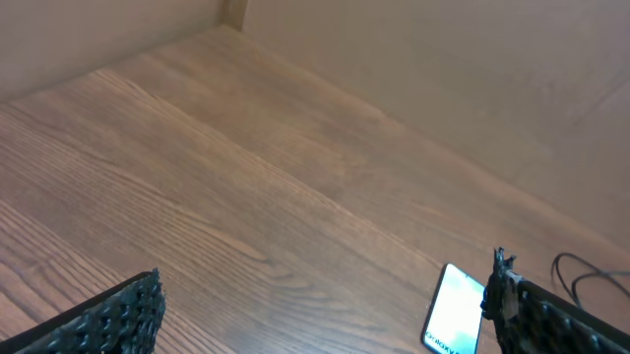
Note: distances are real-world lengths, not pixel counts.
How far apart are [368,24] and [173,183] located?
54.9cm

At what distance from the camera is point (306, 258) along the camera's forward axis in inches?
18.21

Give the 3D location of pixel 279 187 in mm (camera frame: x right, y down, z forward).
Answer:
(-62, 16, 535)

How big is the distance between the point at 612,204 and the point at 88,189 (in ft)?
3.437

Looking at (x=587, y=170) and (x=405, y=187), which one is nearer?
(x=405, y=187)

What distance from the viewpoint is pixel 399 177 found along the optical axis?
0.663 metres

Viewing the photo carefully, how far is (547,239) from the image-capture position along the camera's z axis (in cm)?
69.3

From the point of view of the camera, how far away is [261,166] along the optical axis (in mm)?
554

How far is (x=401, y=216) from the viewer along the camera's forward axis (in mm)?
585

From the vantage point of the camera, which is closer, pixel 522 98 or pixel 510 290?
pixel 510 290

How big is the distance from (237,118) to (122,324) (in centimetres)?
58.2

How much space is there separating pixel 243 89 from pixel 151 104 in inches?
7.57

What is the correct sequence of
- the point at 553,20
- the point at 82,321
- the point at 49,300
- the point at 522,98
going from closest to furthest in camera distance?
the point at 82,321 → the point at 49,300 → the point at 553,20 → the point at 522,98

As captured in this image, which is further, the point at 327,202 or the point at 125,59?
the point at 125,59

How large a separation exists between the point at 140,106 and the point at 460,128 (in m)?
0.694

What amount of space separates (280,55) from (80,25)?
44.0cm

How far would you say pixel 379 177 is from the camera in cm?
64.2

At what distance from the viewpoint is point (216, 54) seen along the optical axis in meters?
0.747

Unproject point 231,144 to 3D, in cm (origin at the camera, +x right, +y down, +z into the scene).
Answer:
(-14.9, -6.0, 56.7)

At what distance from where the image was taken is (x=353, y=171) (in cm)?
62.8

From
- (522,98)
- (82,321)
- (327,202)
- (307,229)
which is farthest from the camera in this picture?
(522,98)

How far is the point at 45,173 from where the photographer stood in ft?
1.364

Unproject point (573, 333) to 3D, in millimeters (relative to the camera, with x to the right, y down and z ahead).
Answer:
(56, 34, 69)
